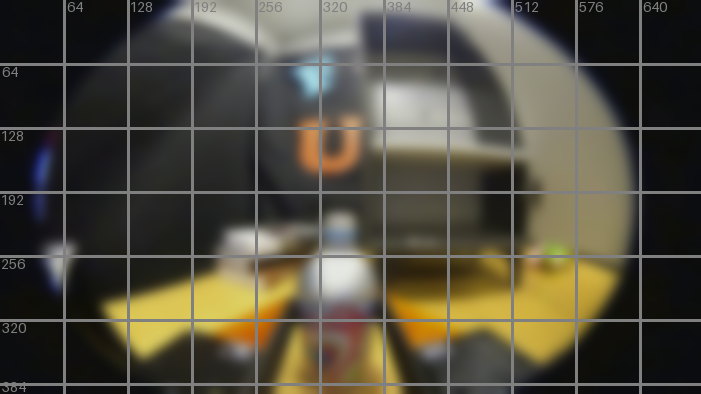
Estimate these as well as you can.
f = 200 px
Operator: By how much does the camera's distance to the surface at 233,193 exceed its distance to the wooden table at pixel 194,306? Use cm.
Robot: 54.3 centimeters
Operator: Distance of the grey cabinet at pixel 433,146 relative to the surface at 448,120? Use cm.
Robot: 35.7 centimeters
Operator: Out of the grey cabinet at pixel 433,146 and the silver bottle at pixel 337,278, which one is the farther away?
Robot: the grey cabinet
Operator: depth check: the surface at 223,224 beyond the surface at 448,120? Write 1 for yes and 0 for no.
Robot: 1
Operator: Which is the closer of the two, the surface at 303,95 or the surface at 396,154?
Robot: the surface at 396,154
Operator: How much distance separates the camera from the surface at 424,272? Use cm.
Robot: 47.9 centimeters
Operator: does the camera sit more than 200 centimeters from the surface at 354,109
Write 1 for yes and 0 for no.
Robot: 0
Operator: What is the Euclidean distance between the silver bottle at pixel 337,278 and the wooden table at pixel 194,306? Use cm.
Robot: 36.2 centimeters
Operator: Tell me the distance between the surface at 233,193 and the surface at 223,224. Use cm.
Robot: 16.2 centimeters
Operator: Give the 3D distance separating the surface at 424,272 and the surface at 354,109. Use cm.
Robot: 78.0 centimeters
